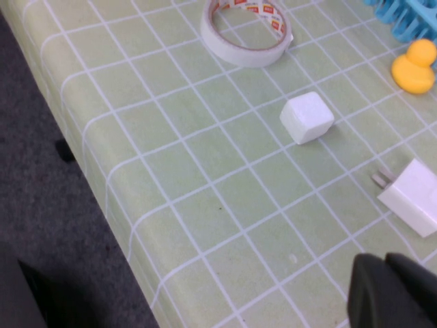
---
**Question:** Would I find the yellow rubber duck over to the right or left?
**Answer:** right

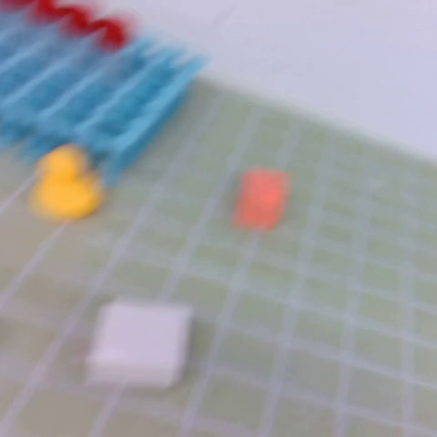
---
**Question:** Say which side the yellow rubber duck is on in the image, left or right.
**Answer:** left

